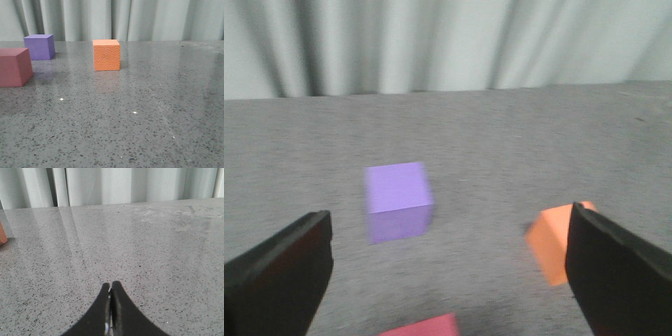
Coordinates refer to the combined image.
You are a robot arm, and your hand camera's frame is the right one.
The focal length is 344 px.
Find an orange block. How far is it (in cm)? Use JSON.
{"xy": [554, 242], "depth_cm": 36.1}
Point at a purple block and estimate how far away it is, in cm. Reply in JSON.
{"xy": [397, 200], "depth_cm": 34.8}
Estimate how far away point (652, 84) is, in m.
0.708
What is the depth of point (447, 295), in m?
0.351
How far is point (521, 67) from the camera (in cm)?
59.2
